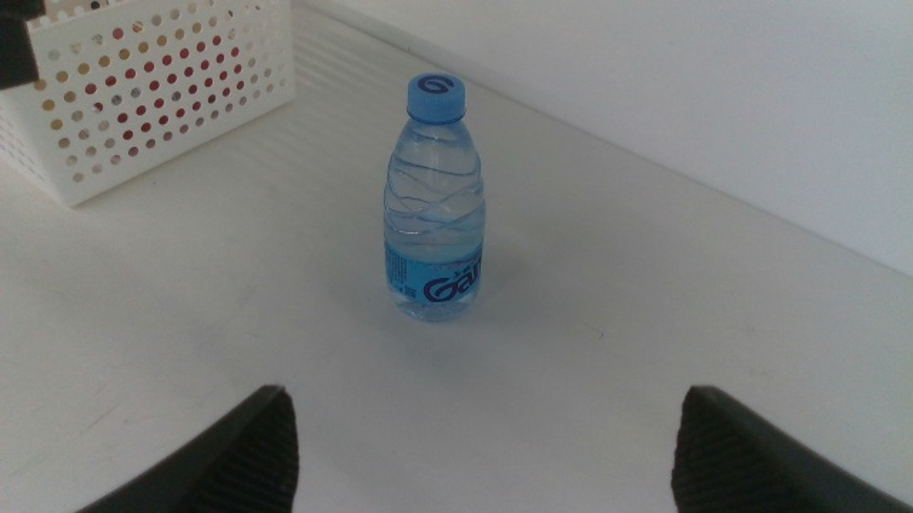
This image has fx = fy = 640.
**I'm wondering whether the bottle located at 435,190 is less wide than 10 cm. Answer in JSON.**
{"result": true}

